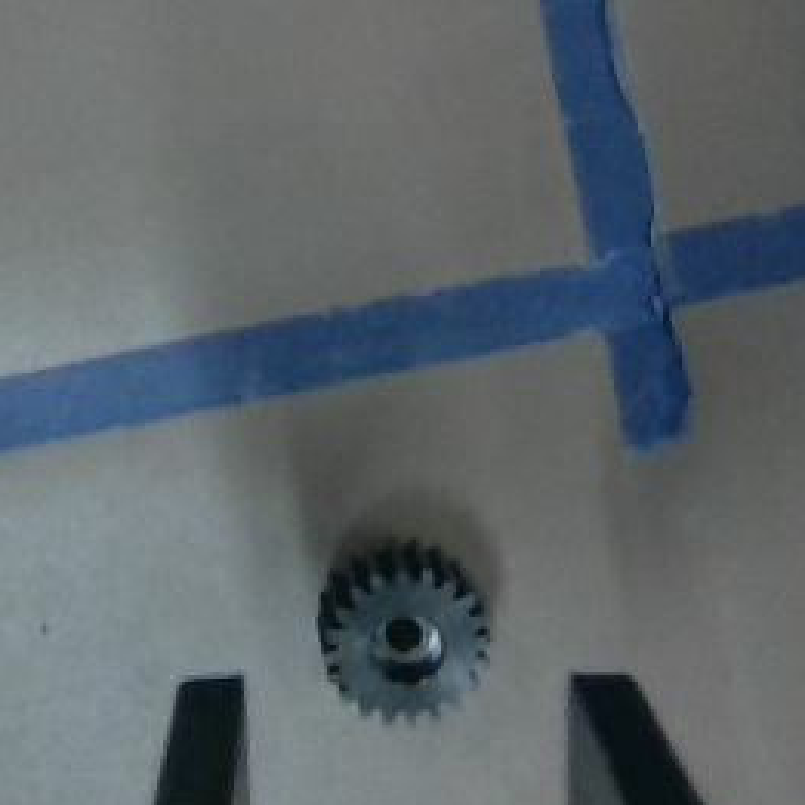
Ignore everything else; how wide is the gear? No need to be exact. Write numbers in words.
Twenty-two millimetres.
